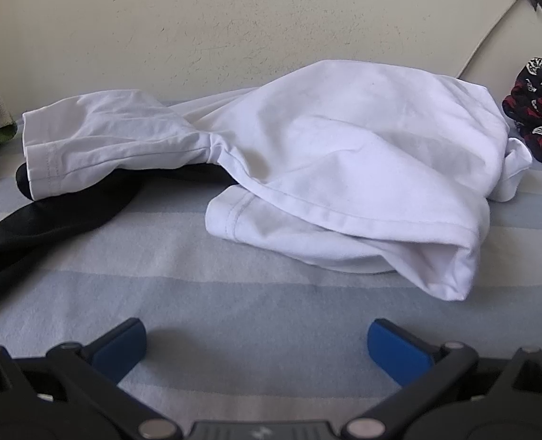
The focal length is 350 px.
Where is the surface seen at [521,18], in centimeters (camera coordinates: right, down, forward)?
(35.8, -29.3, 34.0)

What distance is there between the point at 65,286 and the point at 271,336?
0.12 metres

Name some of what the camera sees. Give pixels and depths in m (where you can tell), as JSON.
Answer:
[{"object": "black garment", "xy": [16, 243], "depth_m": 0.178}, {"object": "crumpled white shirt", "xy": [324, 153]}]

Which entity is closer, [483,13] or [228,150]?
[228,150]

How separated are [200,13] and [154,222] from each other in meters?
0.33

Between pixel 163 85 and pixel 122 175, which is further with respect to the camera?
pixel 163 85

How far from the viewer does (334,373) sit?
0.14m

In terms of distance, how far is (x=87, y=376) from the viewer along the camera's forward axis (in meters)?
0.07

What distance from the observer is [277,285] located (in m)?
0.18

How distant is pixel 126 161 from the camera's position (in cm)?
21.7

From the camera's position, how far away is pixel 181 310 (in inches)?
6.46

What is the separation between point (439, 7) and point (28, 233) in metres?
0.51

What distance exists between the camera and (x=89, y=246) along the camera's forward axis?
0.654 ft

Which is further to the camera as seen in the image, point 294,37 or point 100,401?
point 294,37

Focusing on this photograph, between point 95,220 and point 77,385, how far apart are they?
0.17 metres

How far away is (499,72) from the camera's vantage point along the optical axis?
393 millimetres

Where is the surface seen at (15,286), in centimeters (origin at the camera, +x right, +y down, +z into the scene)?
(-15.5, 3.8, 16.9)

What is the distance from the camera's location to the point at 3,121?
33.5 centimetres
